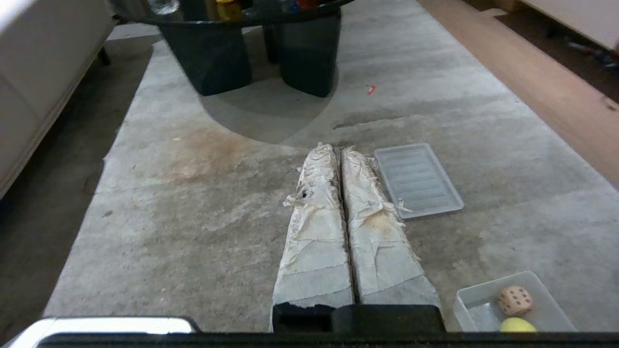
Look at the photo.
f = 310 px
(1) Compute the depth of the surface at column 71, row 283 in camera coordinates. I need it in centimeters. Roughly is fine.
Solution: 79 centimeters
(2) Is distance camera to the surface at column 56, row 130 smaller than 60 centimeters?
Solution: no
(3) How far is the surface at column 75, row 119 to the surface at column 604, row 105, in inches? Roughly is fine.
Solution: 79 inches
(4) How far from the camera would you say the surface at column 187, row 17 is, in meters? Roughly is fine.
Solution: 0.78 meters
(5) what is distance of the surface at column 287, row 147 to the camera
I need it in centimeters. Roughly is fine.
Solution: 106 centimeters
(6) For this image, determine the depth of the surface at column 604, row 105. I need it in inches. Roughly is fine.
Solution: 43 inches
